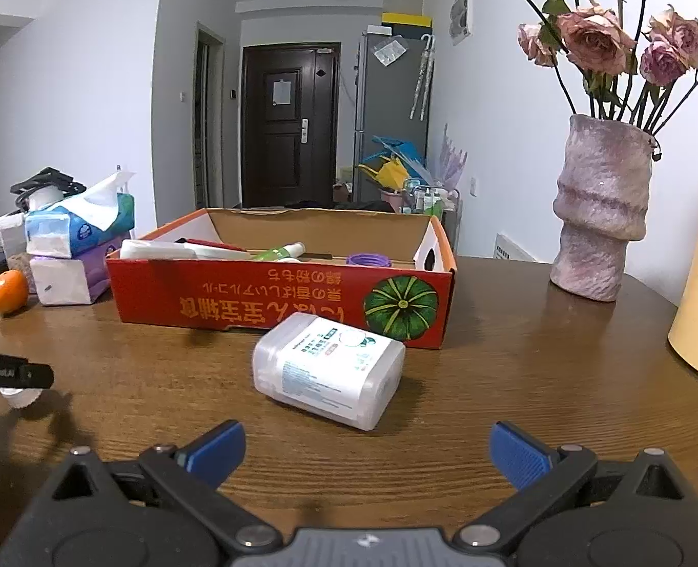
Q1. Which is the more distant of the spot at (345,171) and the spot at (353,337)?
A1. spot at (345,171)

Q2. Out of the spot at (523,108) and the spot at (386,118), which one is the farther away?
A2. spot at (386,118)

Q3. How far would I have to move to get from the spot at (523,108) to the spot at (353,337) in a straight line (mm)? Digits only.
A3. 1325

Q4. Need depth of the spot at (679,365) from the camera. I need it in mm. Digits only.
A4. 291

